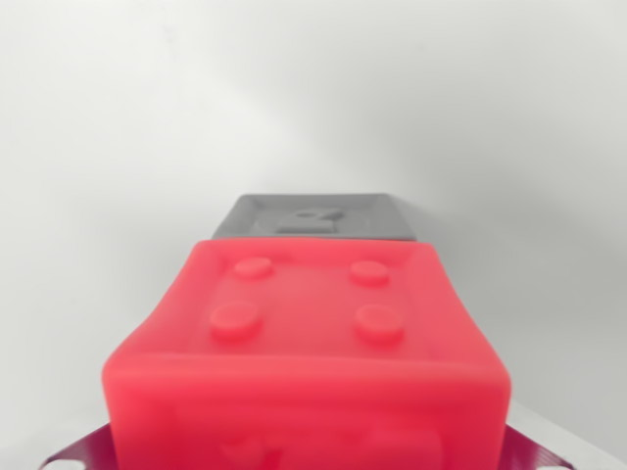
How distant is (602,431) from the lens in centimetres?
20.8

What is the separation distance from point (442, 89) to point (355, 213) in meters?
0.052

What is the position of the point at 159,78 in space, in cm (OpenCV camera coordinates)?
(-5.5, -5.4, 16.9)

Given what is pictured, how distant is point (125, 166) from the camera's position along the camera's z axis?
0.178m

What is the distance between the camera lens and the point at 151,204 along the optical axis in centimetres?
18.2

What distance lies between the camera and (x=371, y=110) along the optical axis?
0.172 metres

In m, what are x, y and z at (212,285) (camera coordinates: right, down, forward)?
(-0.020, 0.009, 0.091)

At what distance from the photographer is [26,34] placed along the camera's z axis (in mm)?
166

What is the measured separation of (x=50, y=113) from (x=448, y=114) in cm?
13.8

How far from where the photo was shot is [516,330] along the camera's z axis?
19.5 centimetres

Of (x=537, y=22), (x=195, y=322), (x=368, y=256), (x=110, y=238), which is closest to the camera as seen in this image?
(x=195, y=322)

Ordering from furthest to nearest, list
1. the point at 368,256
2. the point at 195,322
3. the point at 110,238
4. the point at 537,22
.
1. the point at 110,238
2. the point at 537,22
3. the point at 368,256
4. the point at 195,322

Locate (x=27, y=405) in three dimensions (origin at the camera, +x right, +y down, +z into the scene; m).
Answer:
(-0.121, 0.070, 0.205)

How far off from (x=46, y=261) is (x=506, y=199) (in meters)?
0.172

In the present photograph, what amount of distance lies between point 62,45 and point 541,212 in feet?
0.578

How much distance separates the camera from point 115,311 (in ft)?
0.635

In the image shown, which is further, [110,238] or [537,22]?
[110,238]

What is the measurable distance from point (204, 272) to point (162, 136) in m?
0.097

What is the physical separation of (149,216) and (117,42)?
60 mm

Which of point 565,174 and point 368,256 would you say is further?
point 565,174

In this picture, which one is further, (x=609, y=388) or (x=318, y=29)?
(x=609, y=388)

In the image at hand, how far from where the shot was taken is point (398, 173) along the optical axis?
17.8 cm

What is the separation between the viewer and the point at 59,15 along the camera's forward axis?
164mm
